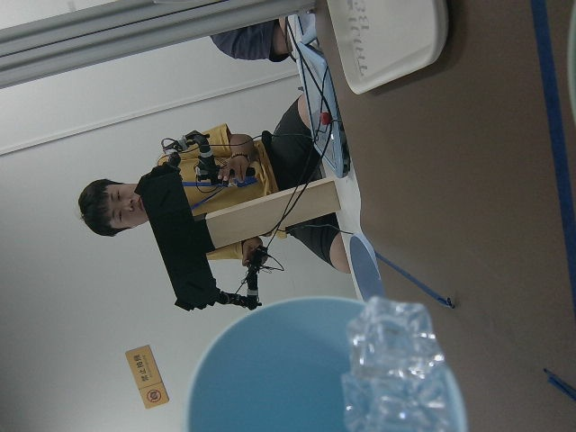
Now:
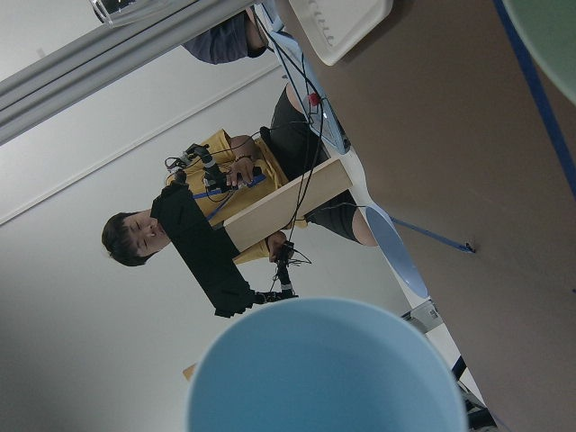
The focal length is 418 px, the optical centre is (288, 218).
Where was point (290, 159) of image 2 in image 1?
[284, 169]
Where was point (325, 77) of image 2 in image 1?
[346, 103]
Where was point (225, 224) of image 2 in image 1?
[207, 217]
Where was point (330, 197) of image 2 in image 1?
[316, 216]
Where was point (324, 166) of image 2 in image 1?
[318, 185]
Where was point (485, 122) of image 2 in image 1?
[500, 190]
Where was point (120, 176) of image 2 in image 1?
[110, 143]
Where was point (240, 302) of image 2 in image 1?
[203, 298]
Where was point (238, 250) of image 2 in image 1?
[213, 246]
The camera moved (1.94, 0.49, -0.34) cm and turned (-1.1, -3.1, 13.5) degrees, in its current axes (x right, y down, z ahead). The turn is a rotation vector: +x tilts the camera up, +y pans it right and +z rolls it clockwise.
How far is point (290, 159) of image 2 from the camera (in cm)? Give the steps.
In image 1: (284, 169)
Lens distortion: small
Without the rotation = (284, 169) rotated by (1.1, 3.1, -13.5) degrees = (294, 161)
Disparity in x = 294 − 290 = 4 px, too small to triangulate
Estimated depth ≈ 158.9 cm
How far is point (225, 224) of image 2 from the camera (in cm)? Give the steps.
In image 1: (207, 217)
Lens distortion: small
Without the rotation = (207, 217) rotated by (1.1, 3.1, -13.5) degrees = (231, 225)
Disparity in x = 231 − 225 = 6 px, too small to triangulate
Estimated depth ≈ 124.8 cm
